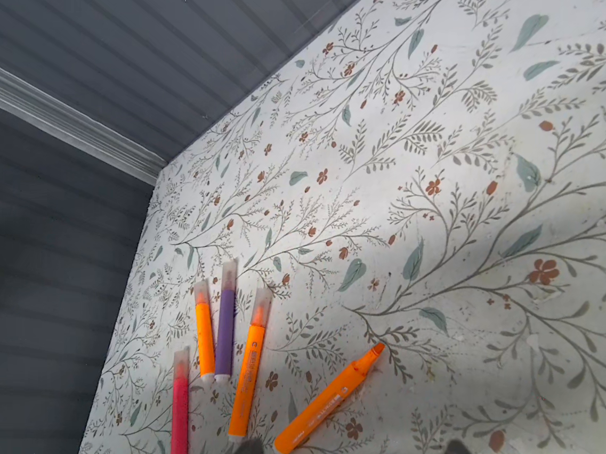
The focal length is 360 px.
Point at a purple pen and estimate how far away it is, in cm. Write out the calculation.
Position in the image: (227, 309)
Edges: (222, 383), (228, 260)
Apparent size = √((228 - 222)² + (383 - 260)²) = 123 px
Actual size ≈ 13.4 cm
Depth = focal length × actual size / apparent size = 360 × 13.4 / 123 = 39.2 cm
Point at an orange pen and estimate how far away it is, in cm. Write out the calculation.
Position in the image: (351, 378)
Edges: (277, 451), (383, 345)
Apparent size = √((383 - 277)² + (451 - 345)²) = 150 px
Actual size ≈ 11.8 cm
Depth = focal length × actual size / apparent size = 360 × 11.8 / 150 = 28.3 cm
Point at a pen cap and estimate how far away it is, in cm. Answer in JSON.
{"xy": [262, 300], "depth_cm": 36.7}
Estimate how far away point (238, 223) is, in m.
0.474
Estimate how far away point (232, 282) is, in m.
0.423
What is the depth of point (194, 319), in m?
0.466
